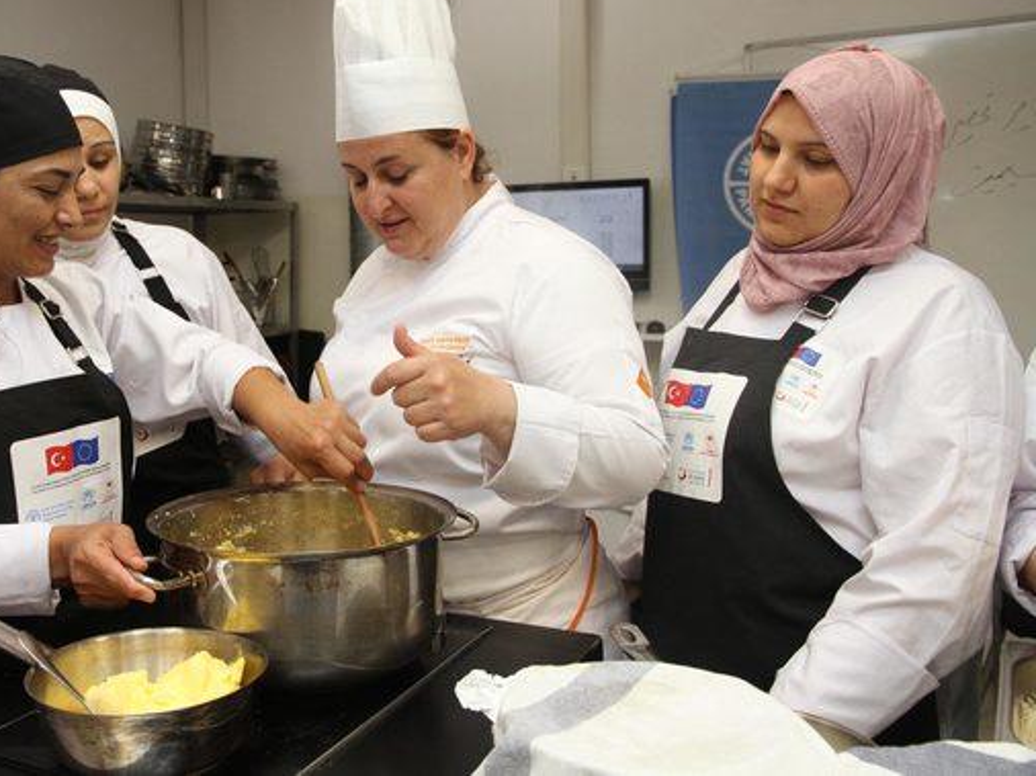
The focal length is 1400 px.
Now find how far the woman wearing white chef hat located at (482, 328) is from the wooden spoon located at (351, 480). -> About 1.1 feet
